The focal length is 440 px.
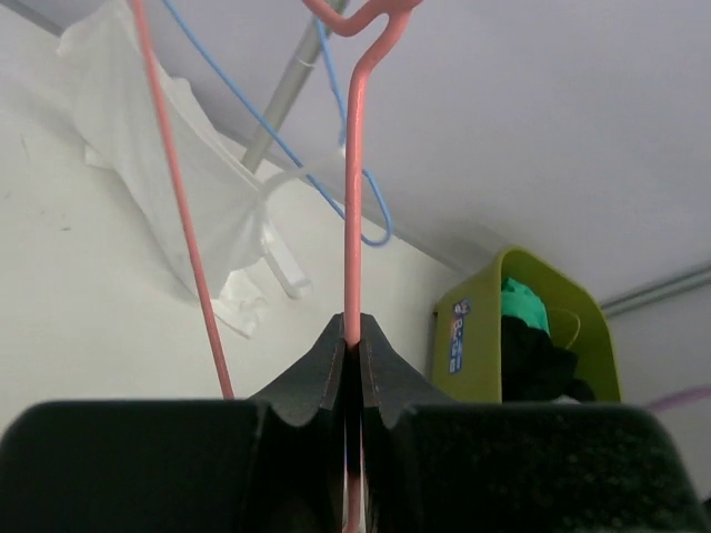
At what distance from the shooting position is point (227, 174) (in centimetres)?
37.0

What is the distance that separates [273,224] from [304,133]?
15.5 centimetres

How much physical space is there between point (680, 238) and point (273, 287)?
0.678 metres

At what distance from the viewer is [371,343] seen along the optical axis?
113mm

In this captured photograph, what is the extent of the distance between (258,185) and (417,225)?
19.06 inches

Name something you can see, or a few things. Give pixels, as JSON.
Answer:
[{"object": "pink hanger", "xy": [353, 201]}]

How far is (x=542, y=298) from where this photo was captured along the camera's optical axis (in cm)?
77.4

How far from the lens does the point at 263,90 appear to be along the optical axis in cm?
63.2

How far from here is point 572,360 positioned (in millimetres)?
603

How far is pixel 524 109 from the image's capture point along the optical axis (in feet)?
1.939

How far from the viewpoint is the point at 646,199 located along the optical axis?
677mm

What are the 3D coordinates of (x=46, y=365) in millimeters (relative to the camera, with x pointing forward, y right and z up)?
(427, -309, -92)

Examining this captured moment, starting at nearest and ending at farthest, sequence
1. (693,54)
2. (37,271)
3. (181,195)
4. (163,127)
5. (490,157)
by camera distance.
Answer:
(163,127), (181,195), (37,271), (693,54), (490,157)

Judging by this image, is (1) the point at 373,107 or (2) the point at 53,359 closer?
(2) the point at 53,359

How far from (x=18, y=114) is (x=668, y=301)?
1.064m

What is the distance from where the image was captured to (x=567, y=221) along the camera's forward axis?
0.740 metres

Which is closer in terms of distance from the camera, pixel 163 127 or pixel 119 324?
pixel 163 127

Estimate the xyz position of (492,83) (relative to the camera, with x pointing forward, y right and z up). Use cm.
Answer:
(56.9, 17.7, 24.9)
